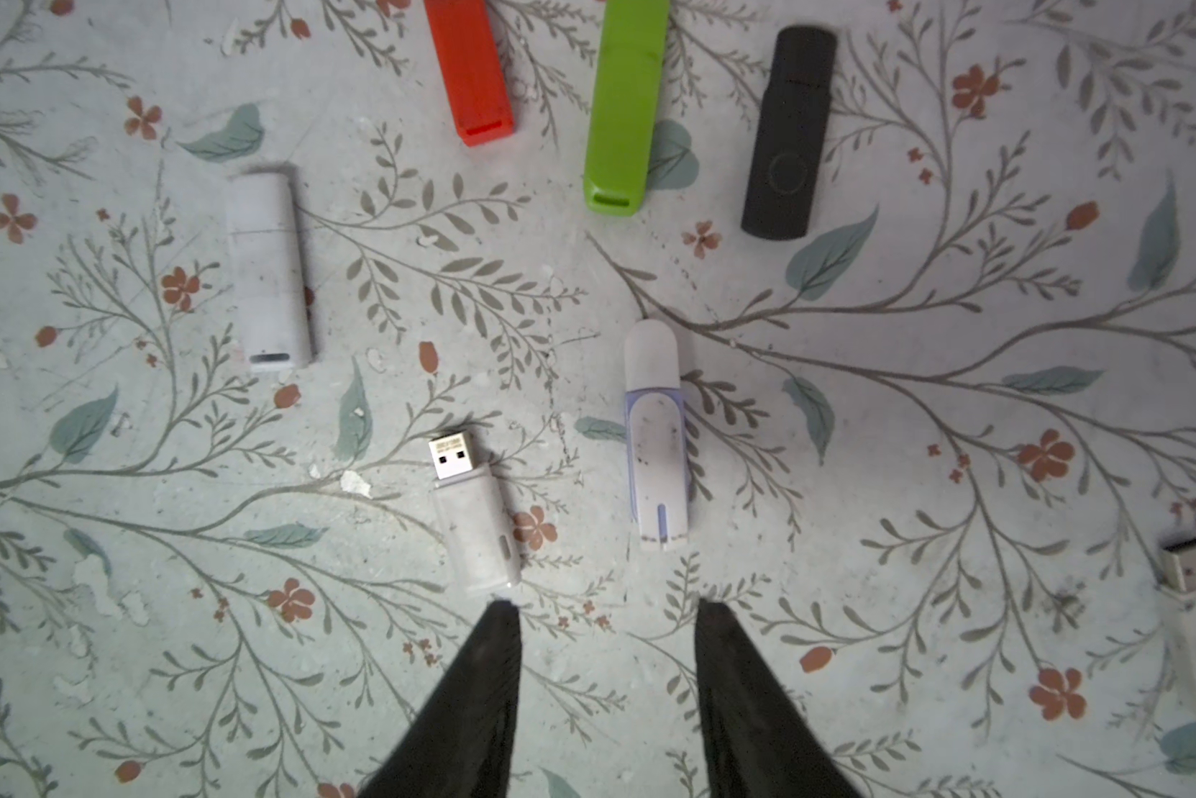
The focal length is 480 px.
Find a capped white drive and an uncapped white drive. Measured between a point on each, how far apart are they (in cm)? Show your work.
Capped white drive: pixel (269, 270), depth ≈ 15.3 cm
Uncapped white drive: pixel (470, 511), depth ≈ 15.3 cm
Difference across the image ≈ 9.6 cm
Depth difference = 15.3 - 15.3 = 0.0 cm
Total distance = √(difference across the image² + depth difference²) = √(9.6² + 0.0²) = 9.6 cm
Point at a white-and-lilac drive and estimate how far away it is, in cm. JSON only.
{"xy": [657, 436], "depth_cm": 14.7}
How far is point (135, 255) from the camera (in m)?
0.16
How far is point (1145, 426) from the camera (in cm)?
15.0
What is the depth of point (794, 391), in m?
0.15
